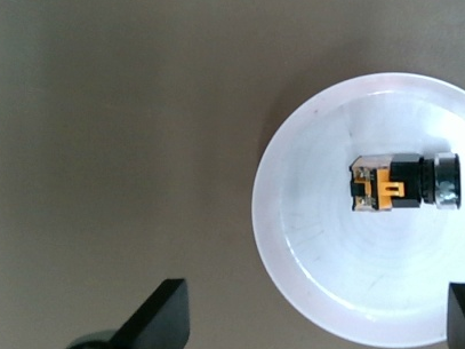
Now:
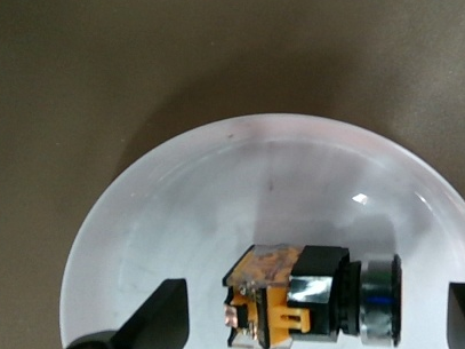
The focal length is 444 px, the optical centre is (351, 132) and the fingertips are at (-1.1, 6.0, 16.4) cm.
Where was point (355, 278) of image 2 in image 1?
[431, 168]
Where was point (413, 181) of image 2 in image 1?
[446, 98]
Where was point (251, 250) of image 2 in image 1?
[360, 157]
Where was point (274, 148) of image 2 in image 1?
[345, 109]
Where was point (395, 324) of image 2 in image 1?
[457, 192]
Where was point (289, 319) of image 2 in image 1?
[391, 190]
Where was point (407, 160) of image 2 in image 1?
[438, 86]
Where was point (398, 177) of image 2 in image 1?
[436, 101]
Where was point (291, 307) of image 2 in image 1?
[392, 181]
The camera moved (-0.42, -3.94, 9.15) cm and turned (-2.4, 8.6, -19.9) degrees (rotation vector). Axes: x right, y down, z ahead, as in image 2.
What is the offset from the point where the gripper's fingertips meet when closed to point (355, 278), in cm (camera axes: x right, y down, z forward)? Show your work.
Same point in image 1: (431, 168)
Lens distortion: small
Without the rotation = (431, 168) rotated by (2.4, -8.6, 19.9) degrees = (351, 163)
Parallax in y = 163 - 278 = -115 px
Pixels from centre = 163 - 132 = 31 px
Depth = (focal length * move down - pixels from centre * move ahead) / parallax = (444 * (-3.94) - 31 * 9.15) / (-115) = (-1749.36 - 283.65) / (-115) = -2033.01 / (-115) = 17.7 cm
Right of the camera = (x - centre x) * depth / focal length = (355 - 351) * 17.7 / 444 = 0.2 cm
Down from the camera = (y - centre y) * depth / focal length = (278 - 132) * 17.7 / 444 = 5.8 cm
Offset = (right, down, depth) - fingertips = (0.2, 5.8, 17.7) - (-1.1, 6.0, 16.4) = (1.3, -0.2, 1.3) cm
If I closed now, would that point be between the fingertips? maybe
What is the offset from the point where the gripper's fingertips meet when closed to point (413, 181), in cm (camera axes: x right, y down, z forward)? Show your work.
Same point in image 1: (446, 98)
Lens distortion: small
Without the rotation = (446, 98) rotated by (2.4, -8.6, 19.9) degrees = (388, 103)
Parallax in y = 103 - 181 = -78 px
Pixels from centre = 103 - 132 = -29 px
Depth = (focal length * move down - pixels from centre * move ahead) / parallax = (444 * (-3.94) - (-29) * 9.15) / (-78) = (-1749.36 - (-265.35)) / (-78) = -1484.01 / (-78) = 19.0 cm
Right of the camera = (x - centre x) * depth / focal length = (413 - 351) * 19.0 / 444 = 2.7 cm
Down from the camera = (y - centre y) * depth / focal length = (181 - 132) * 19.0 / 444 = 2.1 cm
Offset = (right, down, depth) - fingertips = (2.7, 2.1, 19.0) - (-1.1, 6.0, 16.4) = (3.8, -3.9, 2.6) cm
If I closed now, would that point be between the fingertips? no
